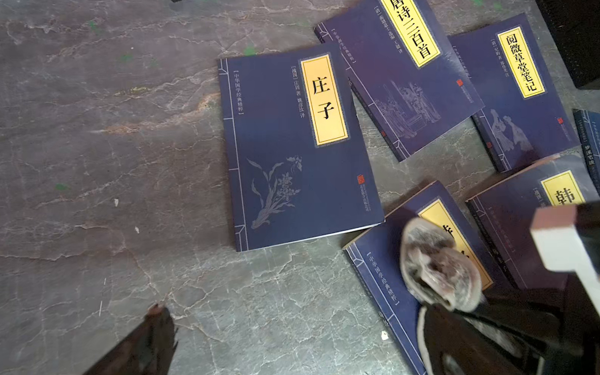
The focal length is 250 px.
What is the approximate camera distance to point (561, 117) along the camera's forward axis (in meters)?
0.34

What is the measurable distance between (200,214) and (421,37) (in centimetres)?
31.6

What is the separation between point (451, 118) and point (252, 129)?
0.24 meters

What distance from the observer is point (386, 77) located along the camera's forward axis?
30.2 centimetres

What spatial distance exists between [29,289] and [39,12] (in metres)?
0.25

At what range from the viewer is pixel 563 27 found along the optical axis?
395 millimetres

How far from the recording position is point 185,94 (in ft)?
0.84

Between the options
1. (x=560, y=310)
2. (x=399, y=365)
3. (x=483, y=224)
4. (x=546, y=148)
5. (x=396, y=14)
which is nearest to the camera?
(x=560, y=310)

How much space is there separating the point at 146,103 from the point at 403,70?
290 millimetres

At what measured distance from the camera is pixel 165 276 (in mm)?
214

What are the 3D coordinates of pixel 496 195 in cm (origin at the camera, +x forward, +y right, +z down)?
(29.0, 22.2, 0.8)

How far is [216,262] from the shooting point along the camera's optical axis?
8.83 inches

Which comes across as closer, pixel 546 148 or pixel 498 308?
pixel 498 308

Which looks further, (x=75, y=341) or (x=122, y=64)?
(x=122, y=64)

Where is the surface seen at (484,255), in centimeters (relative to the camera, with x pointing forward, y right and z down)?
(26.6, 19.0, 6.5)

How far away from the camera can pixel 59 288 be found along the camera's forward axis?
197mm

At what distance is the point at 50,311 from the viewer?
7.58 inches

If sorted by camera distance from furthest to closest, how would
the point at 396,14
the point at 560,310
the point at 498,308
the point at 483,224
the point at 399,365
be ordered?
the point at 396,14, the point at 483,224, the point at 399,365, the point at 498,308, the point at 560,310

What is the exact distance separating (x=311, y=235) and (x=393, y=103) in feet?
0.59

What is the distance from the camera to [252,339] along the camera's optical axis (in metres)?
0.22

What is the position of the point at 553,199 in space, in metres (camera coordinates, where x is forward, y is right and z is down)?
(0.291, 0.288, 0.012)

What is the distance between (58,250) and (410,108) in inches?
14.17
